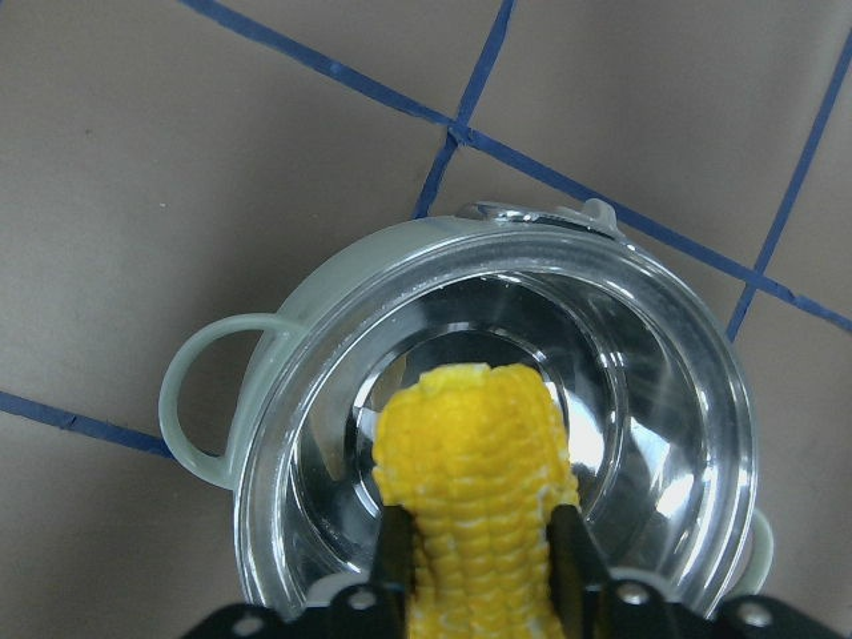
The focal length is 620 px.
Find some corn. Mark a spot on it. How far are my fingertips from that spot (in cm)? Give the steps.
Where the fingertips would meet: pixel (477, 542), depth ~ 16.0 cm
Corn: pixel (471, 442), depth ~ 16.7 cm
Forward = object depth - fingertip depth = 16.7 - 16.0 = 0.7 cm
Right of the fingertips ~ -0.1 cm
Down from the fingertips ~ -2.5 cm
Total distance = sqrt(forward**2 + right**2 + down**2) = sqrt(0.7**2 + (-0.1)**2 + (-2.5)**2) = 2.6 cm
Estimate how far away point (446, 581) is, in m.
0.163
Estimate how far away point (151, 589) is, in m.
0.368
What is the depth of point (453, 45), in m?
0.360
